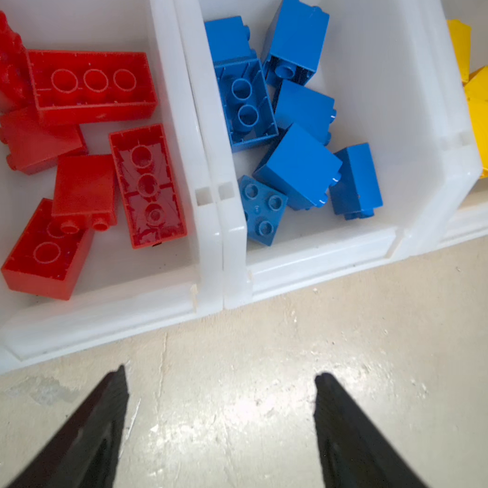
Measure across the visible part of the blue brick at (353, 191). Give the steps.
Actual size ≈ 4.2 cm
Edges: (344, 148), (360, 218)
Apparent size = √((360 − 344)² + (218 − 148)²) = 72 px
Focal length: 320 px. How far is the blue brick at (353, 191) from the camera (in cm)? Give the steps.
Distance = focal length × actual size ÷ apparent size = 320 × 4.2 ÷ 72 = 18.7 cm
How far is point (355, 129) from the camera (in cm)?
20.6
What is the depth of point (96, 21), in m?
0.181
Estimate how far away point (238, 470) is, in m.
0.199
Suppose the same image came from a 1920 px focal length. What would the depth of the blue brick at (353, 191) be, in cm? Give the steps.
Distance = focal length × actual size ÷ apparent size = 1920 × 4.2 ÷ 72 = 112.0 cm
